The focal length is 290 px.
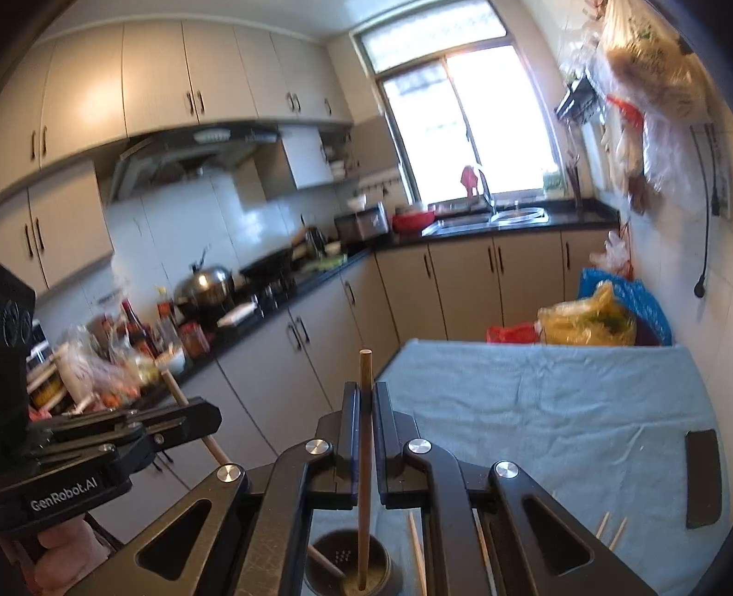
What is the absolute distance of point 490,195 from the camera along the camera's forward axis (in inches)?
64.72

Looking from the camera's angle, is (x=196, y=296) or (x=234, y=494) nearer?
(x=234, y=494)

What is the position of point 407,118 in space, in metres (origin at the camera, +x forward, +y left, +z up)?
(1.864, -0.322, 1.396)

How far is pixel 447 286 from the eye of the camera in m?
1.586

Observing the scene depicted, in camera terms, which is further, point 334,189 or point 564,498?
point 334,189

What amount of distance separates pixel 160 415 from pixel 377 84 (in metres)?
2.422

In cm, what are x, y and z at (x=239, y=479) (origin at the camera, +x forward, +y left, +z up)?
(5.7, 3.3, -4.6)

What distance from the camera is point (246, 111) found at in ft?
3.739

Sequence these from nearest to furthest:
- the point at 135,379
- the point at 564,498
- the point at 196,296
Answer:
the point at 564,498
the point at 135,379
the point at 196,296

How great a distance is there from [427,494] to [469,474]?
1.3 cm

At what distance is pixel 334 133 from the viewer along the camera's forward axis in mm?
1973

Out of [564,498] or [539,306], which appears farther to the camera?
[539,306]

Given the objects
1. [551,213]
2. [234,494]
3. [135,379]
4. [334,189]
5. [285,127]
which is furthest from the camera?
[334,189]

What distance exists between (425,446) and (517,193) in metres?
2.046

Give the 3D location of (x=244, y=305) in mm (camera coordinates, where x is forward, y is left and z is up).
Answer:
(1131, 521, -27)

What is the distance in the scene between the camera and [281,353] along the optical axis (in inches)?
44.39

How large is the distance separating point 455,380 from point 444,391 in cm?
3.7

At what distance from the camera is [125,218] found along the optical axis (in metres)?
0.961

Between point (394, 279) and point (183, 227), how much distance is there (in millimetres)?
1275

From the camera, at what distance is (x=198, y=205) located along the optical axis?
131.2 cm

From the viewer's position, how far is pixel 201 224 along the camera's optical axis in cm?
133.3

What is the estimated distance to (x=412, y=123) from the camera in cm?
187.1

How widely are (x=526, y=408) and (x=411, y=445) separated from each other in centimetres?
42.4
